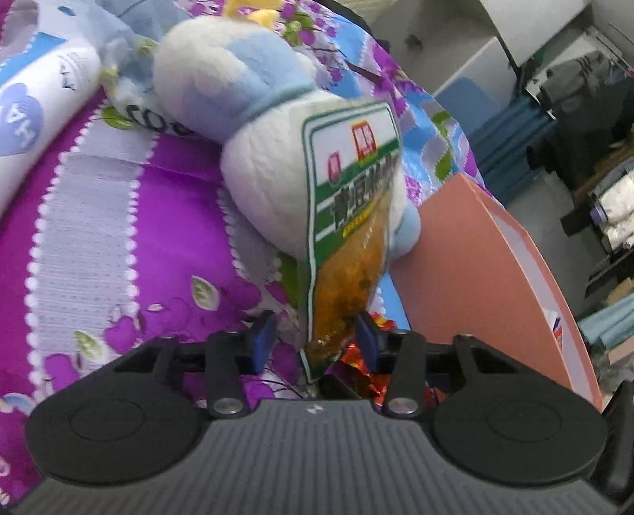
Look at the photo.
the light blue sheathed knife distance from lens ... no light blue sheathed knife in this image
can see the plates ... false
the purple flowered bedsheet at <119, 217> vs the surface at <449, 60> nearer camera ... the purple flowered bedsheet at <119, 217>
